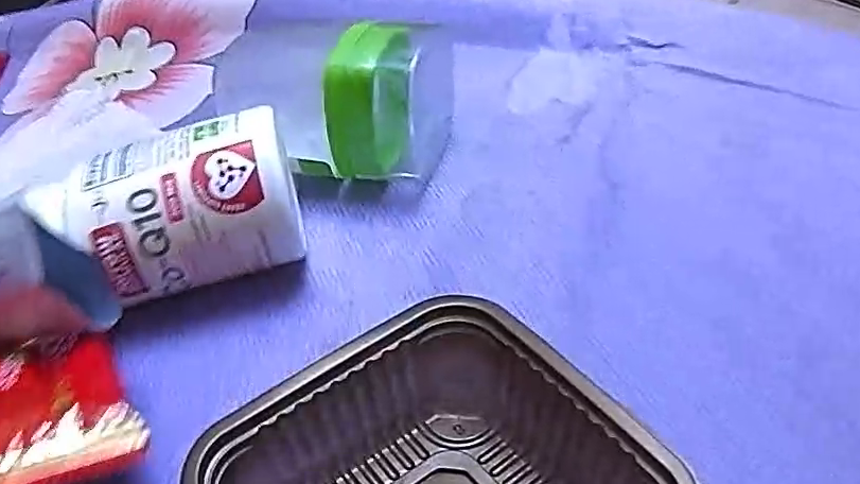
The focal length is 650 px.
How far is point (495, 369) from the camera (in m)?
0.121
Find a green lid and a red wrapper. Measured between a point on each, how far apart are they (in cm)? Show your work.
Green lid: at (366, 78), depth ≈ 18.2 cm
Red wrapper: at (36, 417), depth ≈ 11.6 cm
Gap in the image plane ≈ 11.1 cm
Depth gap = 18.2 - 11.6 = 6.6 cm
Straight-line distance = √(gap in the image plane² + depth gap²) = √(11.1² + 6.6²) = 12.9 cm
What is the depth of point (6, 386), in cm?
13.1
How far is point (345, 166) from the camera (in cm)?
20.1
